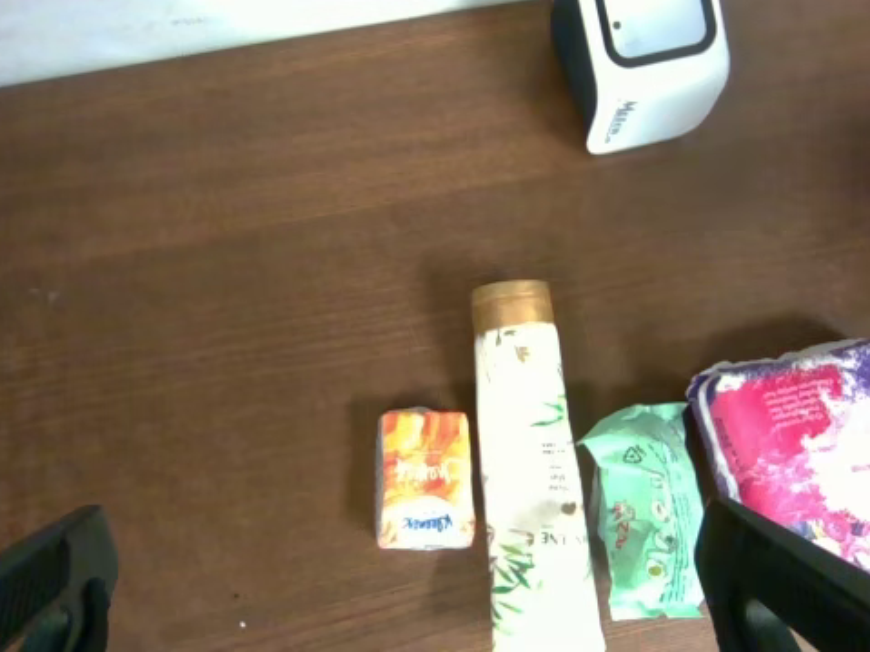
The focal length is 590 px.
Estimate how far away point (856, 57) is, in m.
0.445
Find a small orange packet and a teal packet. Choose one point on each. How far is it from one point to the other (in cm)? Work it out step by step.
Small orange packet: pixel (427, 518), depth ≈ 33.2 cm
Teal packet: pixel (645, 496), depth ≈ 31.2 cm
Gap across the image ≈ 11.6 cm
Depth gap = 33.2 − 31.2 = 2.0 cm
Straight-line distance = √(gap across the image² + depth gap²) = √(11.6² + 2.0²) = 11.8 cm
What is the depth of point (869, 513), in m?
0.303
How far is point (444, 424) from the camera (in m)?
0.346
